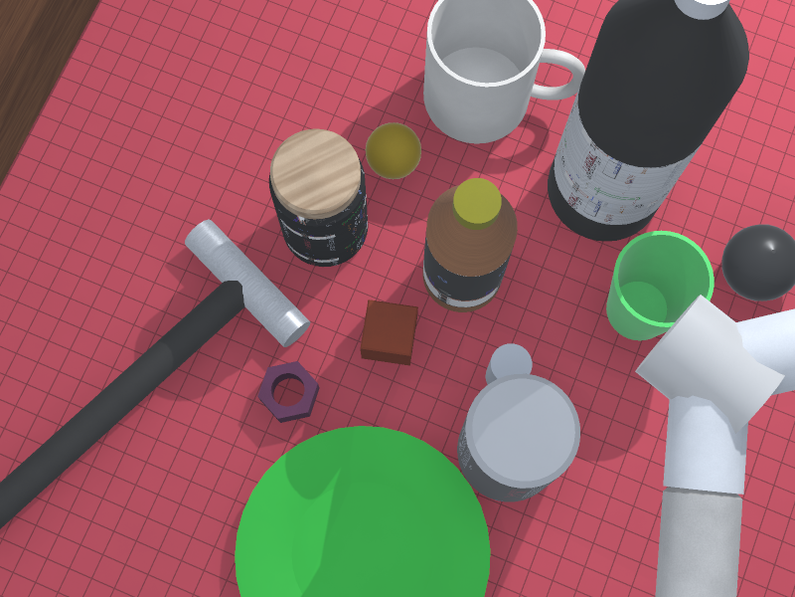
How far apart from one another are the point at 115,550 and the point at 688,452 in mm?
417

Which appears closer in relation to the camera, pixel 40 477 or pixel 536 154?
pixel 40 477

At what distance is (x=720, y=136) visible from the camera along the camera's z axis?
2.996 ft

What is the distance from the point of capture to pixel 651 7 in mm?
638

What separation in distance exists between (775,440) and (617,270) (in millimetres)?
186

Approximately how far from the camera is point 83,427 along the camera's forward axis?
828mm

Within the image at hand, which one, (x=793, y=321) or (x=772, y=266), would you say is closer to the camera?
(x=793, y=321)

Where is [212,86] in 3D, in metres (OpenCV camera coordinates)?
(-0.147, -0.169, 0.923)

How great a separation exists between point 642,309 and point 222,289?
0.31 metres

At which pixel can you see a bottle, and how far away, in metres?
[468,245], 0.749 metres

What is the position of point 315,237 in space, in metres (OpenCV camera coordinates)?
(-0.057, -0.043, 0.808)

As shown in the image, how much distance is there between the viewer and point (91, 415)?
0.83m

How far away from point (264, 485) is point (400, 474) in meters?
0.10

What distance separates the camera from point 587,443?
851 millimetres

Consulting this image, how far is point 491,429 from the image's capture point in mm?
743

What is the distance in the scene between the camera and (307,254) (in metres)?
0.85

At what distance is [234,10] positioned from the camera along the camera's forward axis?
3.084 feet

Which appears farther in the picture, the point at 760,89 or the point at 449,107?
the point at 760,89

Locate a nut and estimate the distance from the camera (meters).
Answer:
(277,377), 0.845 meters
